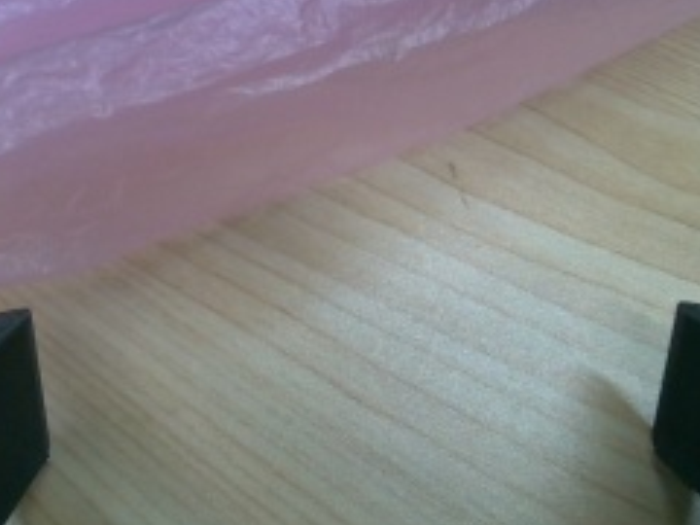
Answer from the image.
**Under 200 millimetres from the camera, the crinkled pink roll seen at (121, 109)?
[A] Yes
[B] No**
[A] Yes

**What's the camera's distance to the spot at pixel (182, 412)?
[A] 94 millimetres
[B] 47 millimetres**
[A] 94 millimetres

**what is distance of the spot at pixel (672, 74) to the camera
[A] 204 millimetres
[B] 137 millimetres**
[B] 137 millimetres

